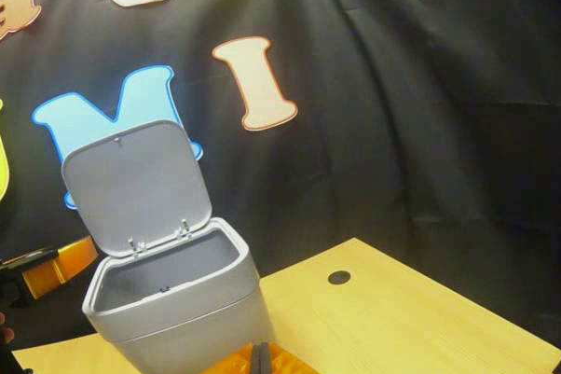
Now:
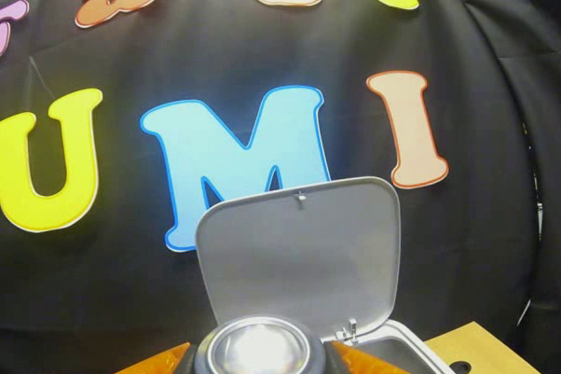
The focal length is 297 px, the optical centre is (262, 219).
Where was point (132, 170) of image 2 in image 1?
[32, 155]
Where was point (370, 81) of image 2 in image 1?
[215, 51]
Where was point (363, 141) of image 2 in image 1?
[215, 99]
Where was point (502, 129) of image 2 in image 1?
[349, 69]
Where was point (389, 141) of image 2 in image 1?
[237, 95]
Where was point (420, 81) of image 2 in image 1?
[263, 43]
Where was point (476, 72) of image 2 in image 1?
[320, 25]
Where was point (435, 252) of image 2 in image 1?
[294, 180]
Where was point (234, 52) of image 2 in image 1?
[101, 50]
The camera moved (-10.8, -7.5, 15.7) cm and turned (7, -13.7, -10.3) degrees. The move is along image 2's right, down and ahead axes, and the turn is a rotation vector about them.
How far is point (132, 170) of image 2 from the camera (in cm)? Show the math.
Match in image 1: (32, 155)
Lens distortion: too large to triangulate
Depth by eye ~ 48.6 cm
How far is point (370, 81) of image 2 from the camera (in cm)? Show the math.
Match in image 1: (215, 51)
Lens distortion: too large to triangulate
Depth by eye ~ 50.9 cm
